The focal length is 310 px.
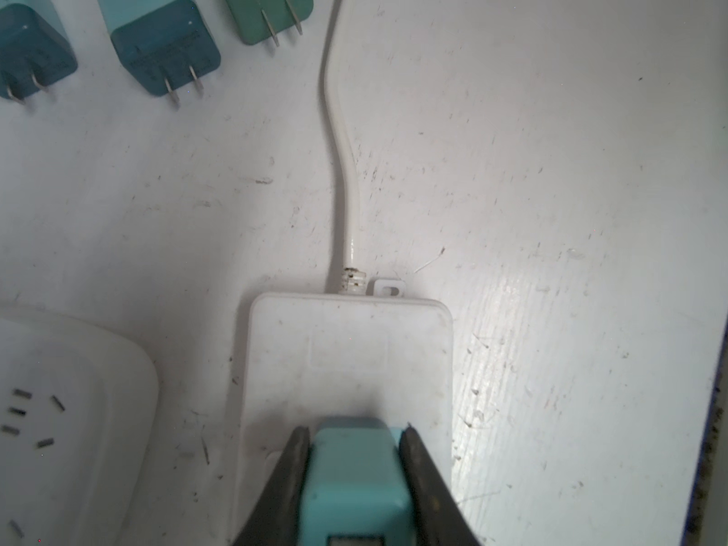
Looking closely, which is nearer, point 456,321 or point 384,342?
point 384,342

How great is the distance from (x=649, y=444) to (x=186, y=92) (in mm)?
272

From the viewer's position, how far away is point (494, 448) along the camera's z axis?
0.464 feet

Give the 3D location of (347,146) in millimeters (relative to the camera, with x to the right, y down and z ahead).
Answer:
(-8, -59, 151)

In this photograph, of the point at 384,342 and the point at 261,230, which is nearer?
the point at 384,342

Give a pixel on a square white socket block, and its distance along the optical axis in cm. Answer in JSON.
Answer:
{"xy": [13, 415], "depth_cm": 11.1}

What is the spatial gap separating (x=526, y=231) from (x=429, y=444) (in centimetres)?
10.1

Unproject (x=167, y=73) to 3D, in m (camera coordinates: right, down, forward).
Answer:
(-0.096, -0.092, 0.145)

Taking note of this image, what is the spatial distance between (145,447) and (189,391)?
0.027 m

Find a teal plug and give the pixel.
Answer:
(356, 477)

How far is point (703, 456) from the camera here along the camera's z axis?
14.4 centimetres

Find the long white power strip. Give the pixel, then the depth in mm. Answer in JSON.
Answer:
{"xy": [349, 349], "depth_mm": 111}

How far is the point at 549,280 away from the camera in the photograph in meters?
0.149

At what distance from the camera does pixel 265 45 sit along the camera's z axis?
0.158 metres

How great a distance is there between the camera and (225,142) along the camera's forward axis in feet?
0.501

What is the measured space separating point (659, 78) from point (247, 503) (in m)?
0.259

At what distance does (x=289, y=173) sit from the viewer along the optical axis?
151mm

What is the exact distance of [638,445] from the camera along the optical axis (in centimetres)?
14.3

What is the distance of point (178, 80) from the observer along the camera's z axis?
0.497ft
